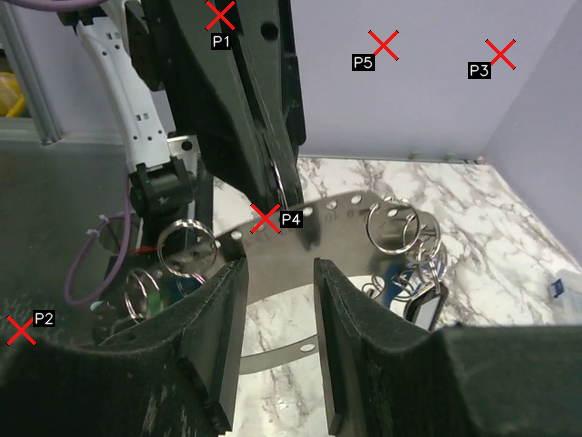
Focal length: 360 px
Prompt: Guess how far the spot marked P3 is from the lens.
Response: 77.2 cm.

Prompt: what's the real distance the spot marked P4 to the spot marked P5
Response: 71.2 cm.

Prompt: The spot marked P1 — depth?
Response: 15.5 cm.

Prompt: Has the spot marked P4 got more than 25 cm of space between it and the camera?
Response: No.

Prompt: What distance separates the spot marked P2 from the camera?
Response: 45.6 cm.

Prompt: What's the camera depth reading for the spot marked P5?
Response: 72.2 cm.

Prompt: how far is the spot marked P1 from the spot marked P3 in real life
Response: 83.2 cm.

